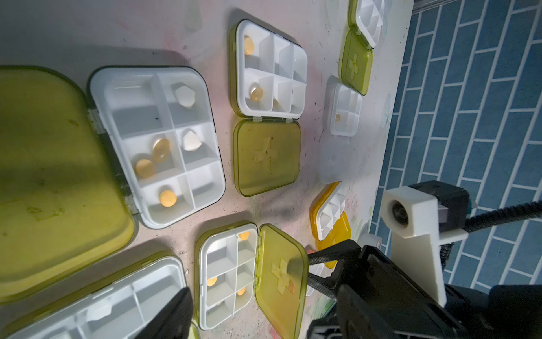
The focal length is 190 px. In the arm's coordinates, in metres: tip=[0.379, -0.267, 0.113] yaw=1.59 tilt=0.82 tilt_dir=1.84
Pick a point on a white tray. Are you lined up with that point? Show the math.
White tray: pixel (142, 113)
Spot straight below the gripper: (183, 222)
Error right in the picture: about -0.021 m
Error up in the picture: about 0.079 m
Picture right, in the arm's axes = (cos(yaw), sin(yaw)) = (cos(1.59), sin(1.59)) = (-0.019, 1.000)
Picture up, in the arm's axes = (-sin(yaw), cos(yaw)) = (-1.000, -0.019)
Move = error right * picture right + error up * picture up = -0.021 * (-0.019, 1.000) + 0.079 * (-1.000, -0.019) = (-0.079, -0.023) m
Target = tip + move = (0.379, -0.267) + (-0.079, -0.023) = (0.300, -0.290) m
Length of the move = sqrt((-0.079)^2 + (-0.023)^2) = 0.082 m
Lined up (within 0.02 m)? 0.082 >= 0.02, so no
